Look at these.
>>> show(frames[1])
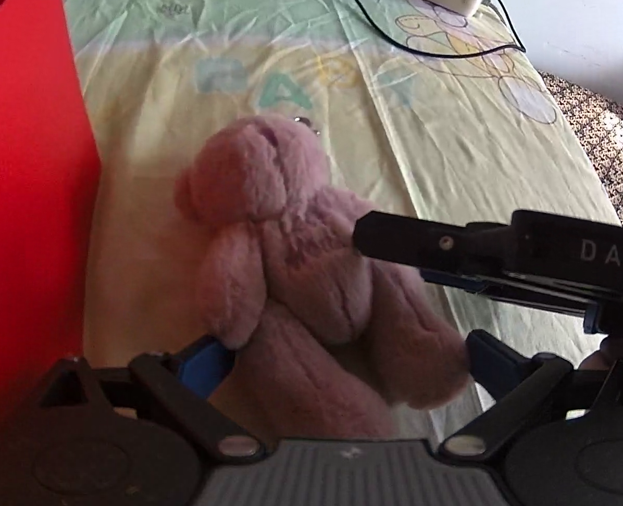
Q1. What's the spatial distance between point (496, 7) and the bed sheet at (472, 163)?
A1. 29.7 centimetres

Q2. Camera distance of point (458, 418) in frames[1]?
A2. 16.2 centimetres

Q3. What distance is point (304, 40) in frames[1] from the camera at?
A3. 27.5 centimetres

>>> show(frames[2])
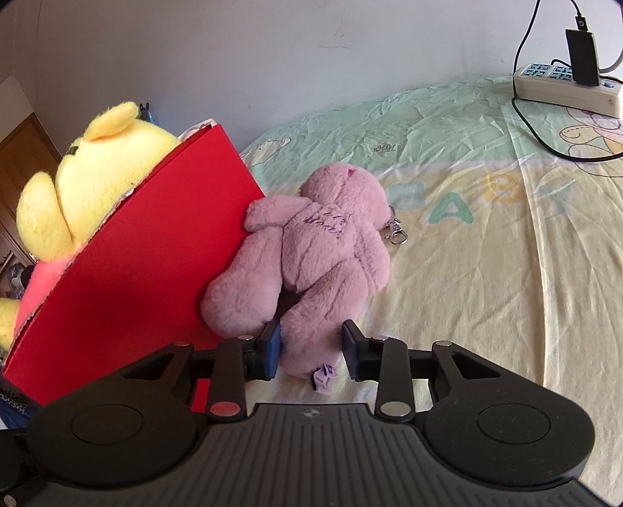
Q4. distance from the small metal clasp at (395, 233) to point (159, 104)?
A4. 92.4 centimetres

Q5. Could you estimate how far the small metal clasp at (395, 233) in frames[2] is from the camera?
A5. 20.6 centimetres

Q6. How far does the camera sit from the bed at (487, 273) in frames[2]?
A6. 14.9 centimetres

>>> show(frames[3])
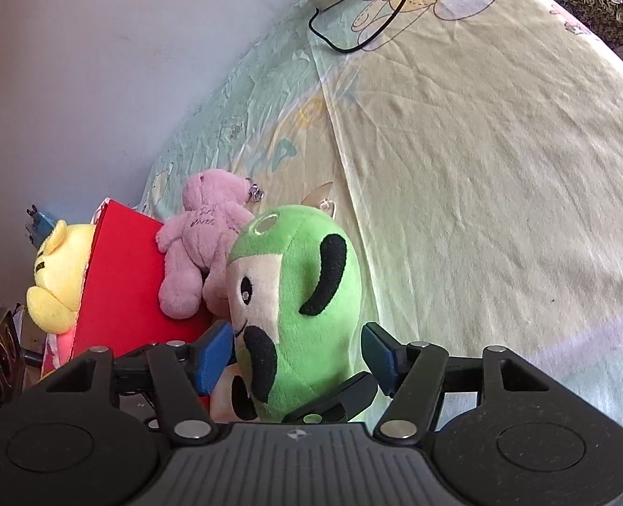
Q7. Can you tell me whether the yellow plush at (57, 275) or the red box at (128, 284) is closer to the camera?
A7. the yellow plush

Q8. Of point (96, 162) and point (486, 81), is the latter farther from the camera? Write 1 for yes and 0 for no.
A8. 0

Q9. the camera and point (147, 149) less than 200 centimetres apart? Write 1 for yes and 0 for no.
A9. 1

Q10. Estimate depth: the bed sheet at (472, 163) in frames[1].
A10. 24.1 centimetres

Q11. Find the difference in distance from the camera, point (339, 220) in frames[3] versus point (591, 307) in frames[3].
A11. 13.4 centimetres

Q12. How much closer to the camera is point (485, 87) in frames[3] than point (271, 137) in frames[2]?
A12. 40.4 centimetres

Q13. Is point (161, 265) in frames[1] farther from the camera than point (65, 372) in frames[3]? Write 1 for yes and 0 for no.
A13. 1

